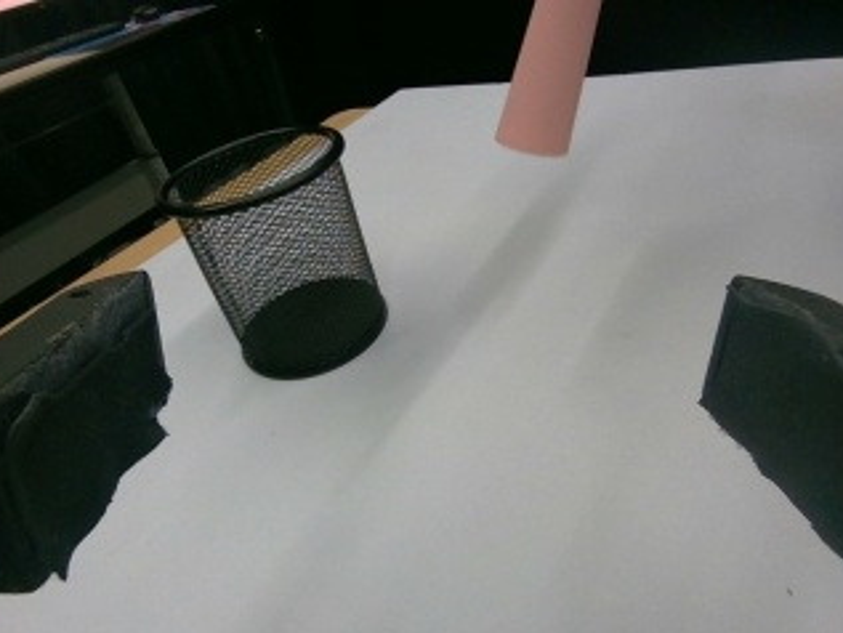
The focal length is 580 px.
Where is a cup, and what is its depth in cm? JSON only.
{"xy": [283, 253], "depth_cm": 25.7}
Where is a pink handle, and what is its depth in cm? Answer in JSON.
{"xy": [549, 81], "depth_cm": 22.2}
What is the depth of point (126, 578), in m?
0.223
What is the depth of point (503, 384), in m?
0.258
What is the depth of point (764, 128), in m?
0.390
